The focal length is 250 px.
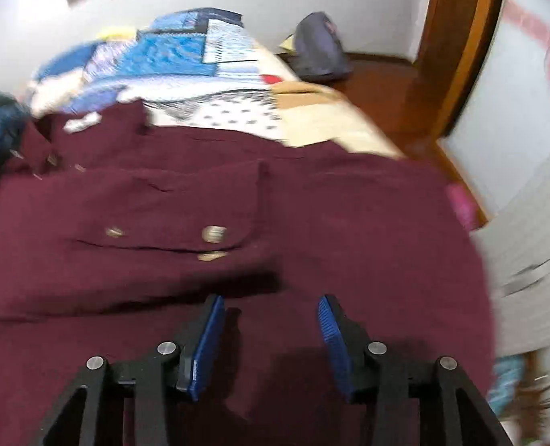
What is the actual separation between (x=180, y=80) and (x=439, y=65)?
5.883 feet

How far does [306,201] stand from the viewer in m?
0.18

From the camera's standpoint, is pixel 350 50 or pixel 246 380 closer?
pixel 246 380

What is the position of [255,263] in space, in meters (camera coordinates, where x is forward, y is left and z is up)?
(0.146, 0.012, -0.024)

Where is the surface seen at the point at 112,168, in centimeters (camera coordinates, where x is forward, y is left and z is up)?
(21.2, 16.8, 6.0)

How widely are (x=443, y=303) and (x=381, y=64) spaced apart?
6.571ft

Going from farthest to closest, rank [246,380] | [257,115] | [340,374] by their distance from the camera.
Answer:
1. [257,115]
2. [246,380]
3. [340,374]

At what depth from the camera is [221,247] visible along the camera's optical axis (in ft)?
0.53

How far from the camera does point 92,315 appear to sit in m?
0.12

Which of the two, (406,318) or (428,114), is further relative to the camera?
(428,114)

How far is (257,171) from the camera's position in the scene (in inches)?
7.48

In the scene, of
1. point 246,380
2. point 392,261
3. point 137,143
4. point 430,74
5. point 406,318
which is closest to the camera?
point 246,380

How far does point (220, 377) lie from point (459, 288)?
0.19m

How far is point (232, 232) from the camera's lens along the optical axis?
0.547ft

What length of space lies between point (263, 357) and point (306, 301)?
0.139 feet

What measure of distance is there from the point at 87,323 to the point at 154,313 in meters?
0.05

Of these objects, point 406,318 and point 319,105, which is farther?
point 319,105

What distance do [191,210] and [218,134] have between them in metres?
0.11

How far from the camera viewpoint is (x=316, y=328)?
0.13m

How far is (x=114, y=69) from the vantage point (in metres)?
0.41

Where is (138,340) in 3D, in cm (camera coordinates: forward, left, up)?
(11.1, 7.6, -6.4)

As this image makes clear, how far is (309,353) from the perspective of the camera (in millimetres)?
124

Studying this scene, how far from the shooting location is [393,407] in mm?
45
